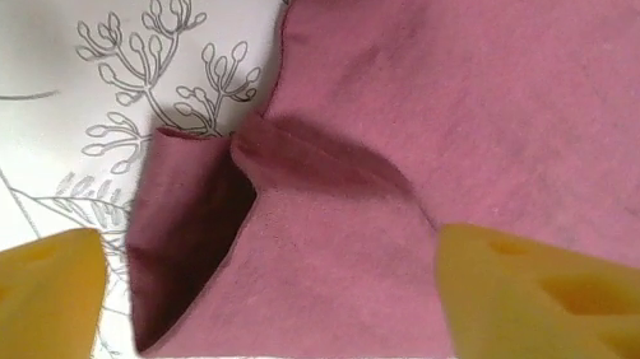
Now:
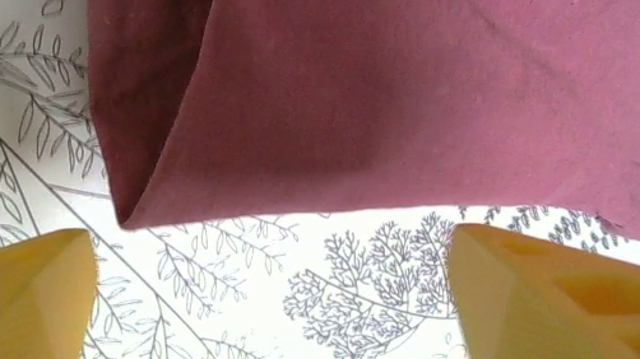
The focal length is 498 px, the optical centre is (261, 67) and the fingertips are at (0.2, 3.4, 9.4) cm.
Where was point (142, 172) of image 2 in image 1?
[158, 307]
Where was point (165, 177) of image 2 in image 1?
[182, 329]
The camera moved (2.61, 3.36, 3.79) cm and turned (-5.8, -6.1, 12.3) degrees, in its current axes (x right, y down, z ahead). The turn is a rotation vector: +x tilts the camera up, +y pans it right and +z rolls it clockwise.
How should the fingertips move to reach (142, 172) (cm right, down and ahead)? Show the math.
Match in image 1: (158, 307)
Lens distortion: small
With the camera's turn undone = (158, 307) rotated by (5.8, 6.1, -12.3) degrees = (260, 256)
Parallax in x = 260 - 142 = 118 px
Pixels from centre = 260 - 261 = -1 px
Depth = (focal length * move right - pixels from centre * move ahead) / parallax = (498 * 2.61 - (-1) * 3.79) / 118 = (1299.78 - (-3.79)) / 118 = 1303.57 / 118 = 11.0 cm
Right of the camera = (x - centre x) * depth / focal length = (142 - 261) * 11.0 / 498 = -2.6 cm
Down from the camera = (y - centre y) * depth / focal length = (172 - 67) * 11.0 / 498 = 2.3 cm
From the fingertips = (right, down, depth) - fingertips = (-2.6, 2.3, 11.0) - (0.2, 3.4, 9.4) = (-2.8, -1.1, 1.6) cm
Would the fingertips close on that exact spot? no
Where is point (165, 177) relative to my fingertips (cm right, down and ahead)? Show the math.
Match in image 1: (182, 329)
Lens distortion: small
With the camera's turn undone = (182, 329) rotated by (5.8, 6.1, -12.3) degrees = (287, 271)
Parallax in x = 287 - 165 = 122 px
Pixels from centre = 287 - 261 = 26 px
Depth = (focal length * move right - pixels from centre * move ahead) / parallax = (498 * 2.61 - 26 * 3.79) / 122 = (1299.78 - 98.54) / 122 = 1201.24 / 122 = 9.8 cm
Right of the camera = (x - centre x) * depth / focal length = (165 - 261) * 9.8 / 498 = -1.9 cm
Down from the camera = (y - centre y) * depth / focal length = (177 - 67) * 9.8 / 498 = 2.2 cm
From the fingertips = (right, down, depth) - fingertips = (-1.9, 2.2, 9.8) - (0.2, 3.4, 9.4) = (-2.1, -1.2, 0.4) cm
Would the fingertips close on that exact spot? maybe
